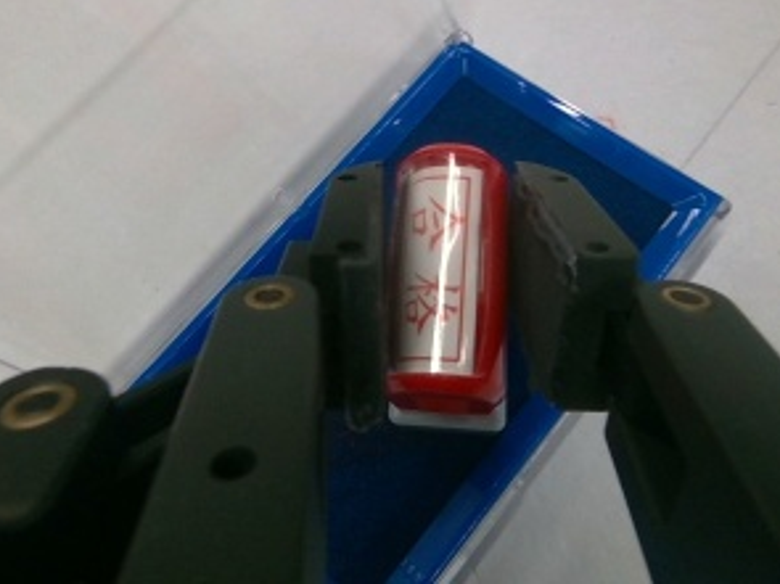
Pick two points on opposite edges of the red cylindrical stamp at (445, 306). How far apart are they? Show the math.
True size ≈ 5.2 cm
Endpoints: (443, 426), (449, 143)
Size in pixels = √((449 - 443)² + (426 - 143)²) = 283 px
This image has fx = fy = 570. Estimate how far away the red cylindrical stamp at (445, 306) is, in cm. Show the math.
Depth = focal length × true size / size in pixels = 570 × 5.2 / 283 = 10.5 cm
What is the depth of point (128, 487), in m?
0.064
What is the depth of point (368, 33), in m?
0.185
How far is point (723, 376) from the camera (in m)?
0.063
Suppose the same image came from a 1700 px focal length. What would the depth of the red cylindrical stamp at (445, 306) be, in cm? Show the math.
Depth = focal length × true size / size in pixels = 1700 × 5.2 / 283 = 31.2 cm
